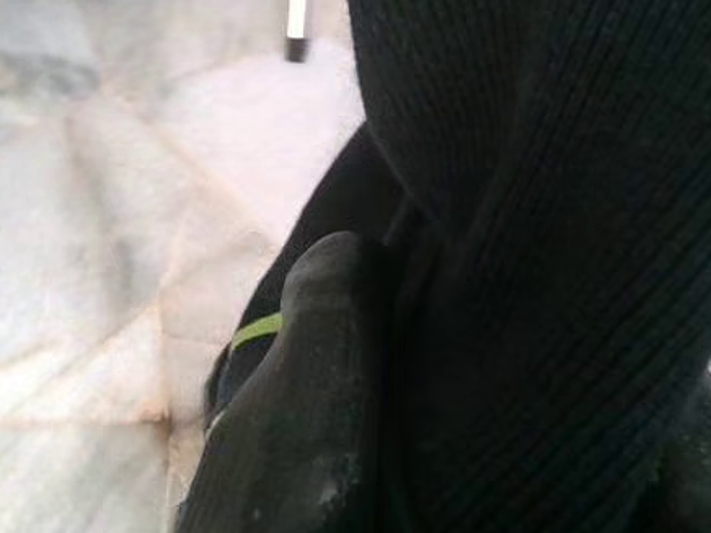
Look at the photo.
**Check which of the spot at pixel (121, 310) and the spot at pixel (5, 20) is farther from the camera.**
The more distant is the spot at pixel (5, 20).

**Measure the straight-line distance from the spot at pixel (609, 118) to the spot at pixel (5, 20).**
approx 103.3cm

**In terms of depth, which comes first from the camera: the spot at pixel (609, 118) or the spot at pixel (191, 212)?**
The closer one is the spot at pixel (609, 118).

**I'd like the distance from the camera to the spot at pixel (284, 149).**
That's 82.4cm.

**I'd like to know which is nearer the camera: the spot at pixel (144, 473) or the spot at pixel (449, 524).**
Should be the spot at pixel (449, 524).

